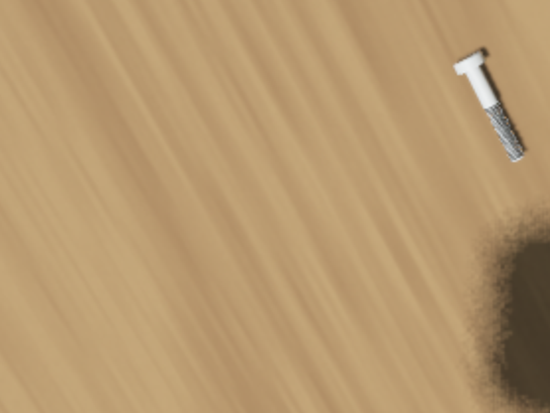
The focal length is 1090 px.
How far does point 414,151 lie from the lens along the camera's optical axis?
0.206m

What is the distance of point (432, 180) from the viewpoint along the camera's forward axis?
0.207 m

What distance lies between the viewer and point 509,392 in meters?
0.216

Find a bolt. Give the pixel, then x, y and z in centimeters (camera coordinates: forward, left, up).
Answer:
(489, 101), at (19.6, -3.9, 1.9)

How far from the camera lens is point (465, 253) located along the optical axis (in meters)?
0.210
